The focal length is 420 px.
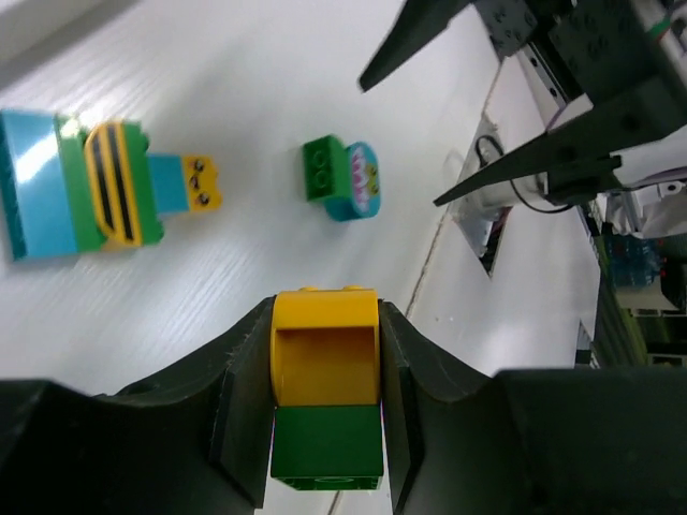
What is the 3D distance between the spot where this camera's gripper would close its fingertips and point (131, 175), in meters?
0.13

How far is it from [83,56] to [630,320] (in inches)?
231.07

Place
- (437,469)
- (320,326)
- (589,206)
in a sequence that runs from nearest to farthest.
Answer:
(437,469) → (320,326) → (589,206)

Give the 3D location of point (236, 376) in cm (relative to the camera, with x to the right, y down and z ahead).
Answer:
(-2.3, 2.4, 8.6)

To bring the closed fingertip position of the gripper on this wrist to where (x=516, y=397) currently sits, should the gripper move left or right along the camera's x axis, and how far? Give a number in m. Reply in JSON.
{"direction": "right", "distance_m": 0.020}

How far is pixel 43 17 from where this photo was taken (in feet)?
0.66

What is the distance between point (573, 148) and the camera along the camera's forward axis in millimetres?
187

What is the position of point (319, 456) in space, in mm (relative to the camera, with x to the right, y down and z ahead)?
(-8, 56, 117)

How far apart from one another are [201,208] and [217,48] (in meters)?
0.13

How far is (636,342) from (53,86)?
6092 millimetres

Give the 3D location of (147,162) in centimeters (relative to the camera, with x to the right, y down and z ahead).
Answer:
(-10.4, -5.0, 21.7)

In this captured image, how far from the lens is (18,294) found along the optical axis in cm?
19.7

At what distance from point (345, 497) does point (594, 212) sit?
100.4cm

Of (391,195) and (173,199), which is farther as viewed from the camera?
(391,195)

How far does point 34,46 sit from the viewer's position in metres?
0.21

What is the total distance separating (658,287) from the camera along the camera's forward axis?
4.33 metres

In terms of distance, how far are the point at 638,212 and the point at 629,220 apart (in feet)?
0.14

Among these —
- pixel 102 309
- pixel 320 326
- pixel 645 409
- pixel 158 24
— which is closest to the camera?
pixel 645 409

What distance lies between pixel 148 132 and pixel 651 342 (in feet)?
20.97

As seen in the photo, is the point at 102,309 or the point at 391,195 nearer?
the point at 102,309

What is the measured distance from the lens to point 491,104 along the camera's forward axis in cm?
62.4

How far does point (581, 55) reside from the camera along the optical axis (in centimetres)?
18.3

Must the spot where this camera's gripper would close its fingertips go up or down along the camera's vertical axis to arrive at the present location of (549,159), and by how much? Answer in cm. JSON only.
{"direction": "up", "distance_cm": 6.5}

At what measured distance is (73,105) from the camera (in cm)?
22.1

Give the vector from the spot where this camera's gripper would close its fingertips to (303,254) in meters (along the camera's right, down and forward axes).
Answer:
(-0.028, -0.021, 0.181)

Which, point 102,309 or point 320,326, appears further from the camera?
point 102,309

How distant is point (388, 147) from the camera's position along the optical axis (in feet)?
1.40
